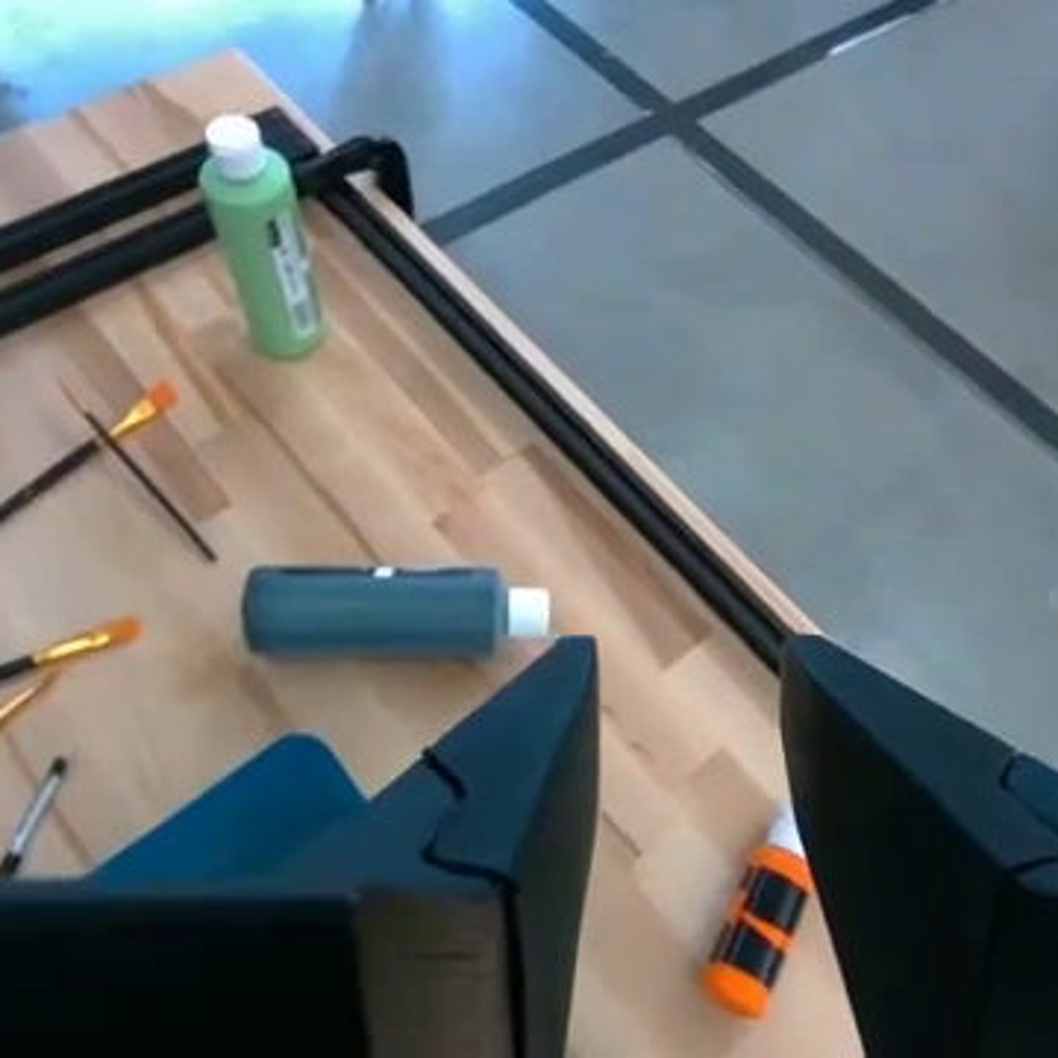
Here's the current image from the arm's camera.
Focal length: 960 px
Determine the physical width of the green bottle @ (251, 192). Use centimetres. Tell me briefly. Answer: The breadth of the green bottle @ (251, 192) is about 4.8 centimetres.
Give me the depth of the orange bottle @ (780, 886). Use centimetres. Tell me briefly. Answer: From the viewpoint of this photo, the orange bottle @ (780, 886) is 47.4 centimetres away.
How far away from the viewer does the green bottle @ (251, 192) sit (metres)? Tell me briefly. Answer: The green bottle @ (251, 192) lies at roughly 0.537 metres from the camera.
